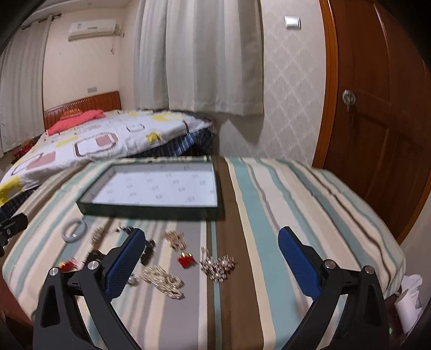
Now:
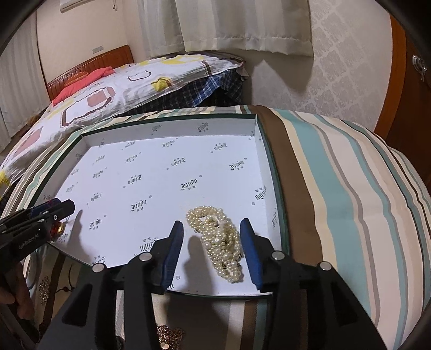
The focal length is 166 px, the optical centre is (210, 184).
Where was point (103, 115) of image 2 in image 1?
[110, 155]
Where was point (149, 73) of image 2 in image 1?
[143, 127]
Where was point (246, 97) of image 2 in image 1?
[215, 149]
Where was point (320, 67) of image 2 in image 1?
[269, 122]
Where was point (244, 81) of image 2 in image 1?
[213, 137]
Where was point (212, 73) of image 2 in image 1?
[189, 131]
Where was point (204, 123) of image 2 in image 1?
[187, 165]
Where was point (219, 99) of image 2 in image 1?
[194, 151]
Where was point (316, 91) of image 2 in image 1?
[266, 141]
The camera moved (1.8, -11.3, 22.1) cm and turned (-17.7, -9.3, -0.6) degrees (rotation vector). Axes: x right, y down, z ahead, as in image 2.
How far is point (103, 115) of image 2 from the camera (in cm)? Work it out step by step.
Match in image 1: (110, 155)
Lens distortion: too large to triangulate
Depth ≈ 47.9 cm
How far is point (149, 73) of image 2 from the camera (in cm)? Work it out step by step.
Match in image 1: (143, 127)
Lens distortion: too large to triangulate
Depth ≈ 61.0 cm
